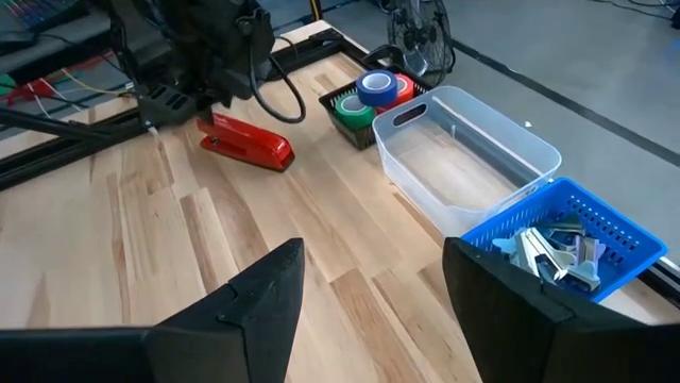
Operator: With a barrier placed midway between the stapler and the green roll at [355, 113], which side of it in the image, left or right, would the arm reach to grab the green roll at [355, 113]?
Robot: right
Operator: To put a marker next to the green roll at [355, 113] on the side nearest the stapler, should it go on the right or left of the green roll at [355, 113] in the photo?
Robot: left
